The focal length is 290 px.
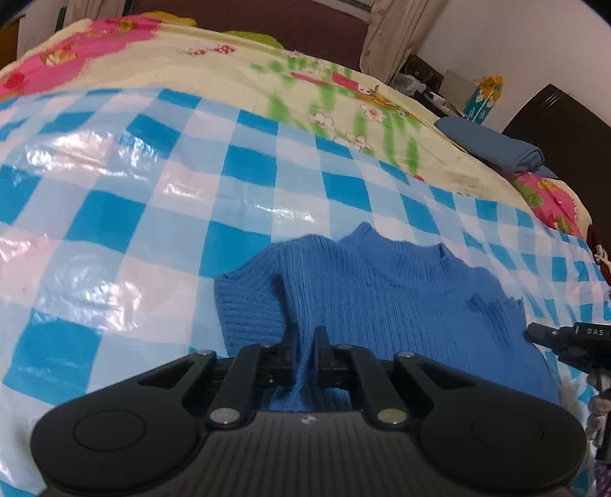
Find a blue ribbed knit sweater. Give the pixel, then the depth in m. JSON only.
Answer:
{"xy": [382, 298], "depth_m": 0.217}

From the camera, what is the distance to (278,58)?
2.153 ft

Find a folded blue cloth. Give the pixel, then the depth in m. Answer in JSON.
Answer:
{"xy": [493, 143], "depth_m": 0.669}

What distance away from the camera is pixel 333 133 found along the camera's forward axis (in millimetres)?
412

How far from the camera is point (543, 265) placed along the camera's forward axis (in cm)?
44.4

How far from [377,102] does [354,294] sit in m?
0.637

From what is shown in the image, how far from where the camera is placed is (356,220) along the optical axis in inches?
11.02

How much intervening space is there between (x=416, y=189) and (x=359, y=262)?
230 millimetres

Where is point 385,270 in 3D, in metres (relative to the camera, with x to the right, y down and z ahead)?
(0.068, 0.005, 0.244)

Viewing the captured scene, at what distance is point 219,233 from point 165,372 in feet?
0.495

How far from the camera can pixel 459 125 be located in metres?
0.768

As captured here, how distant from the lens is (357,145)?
41.3 cm

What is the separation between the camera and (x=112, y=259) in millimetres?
158

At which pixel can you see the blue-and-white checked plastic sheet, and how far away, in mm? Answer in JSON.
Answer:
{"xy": [115, 214], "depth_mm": 177}

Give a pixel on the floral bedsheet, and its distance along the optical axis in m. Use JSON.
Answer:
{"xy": [214, 73], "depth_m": 0.360}

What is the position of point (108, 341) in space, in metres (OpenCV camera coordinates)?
(-0.112, 0.043, 0.127)

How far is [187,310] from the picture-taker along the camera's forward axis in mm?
165

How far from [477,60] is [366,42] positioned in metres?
0.753

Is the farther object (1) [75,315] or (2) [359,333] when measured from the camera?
(2) [359,333]

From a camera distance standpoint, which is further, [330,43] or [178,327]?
[330,43]

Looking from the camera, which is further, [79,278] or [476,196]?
[476,196]
